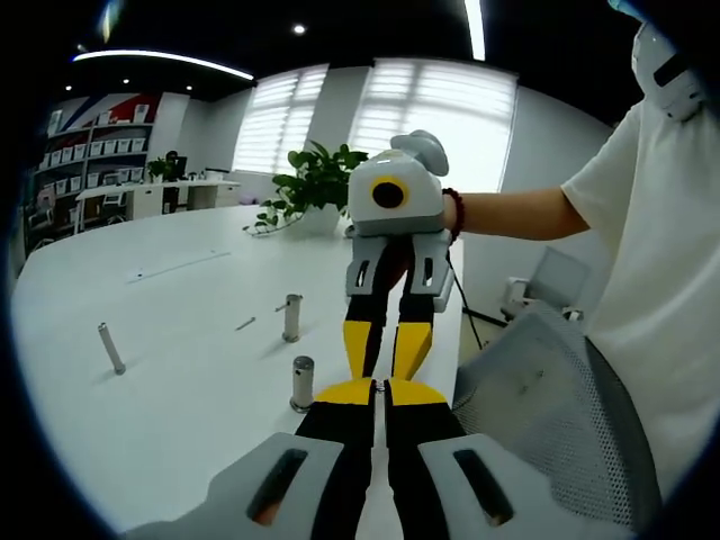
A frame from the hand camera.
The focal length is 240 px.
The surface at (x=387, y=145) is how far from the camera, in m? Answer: 2.338 metres
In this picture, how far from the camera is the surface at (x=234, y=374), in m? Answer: 0.217 metres
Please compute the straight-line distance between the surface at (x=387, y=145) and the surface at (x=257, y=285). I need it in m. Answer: 2.422 metres
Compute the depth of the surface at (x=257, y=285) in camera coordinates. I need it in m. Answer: 0.417 metres
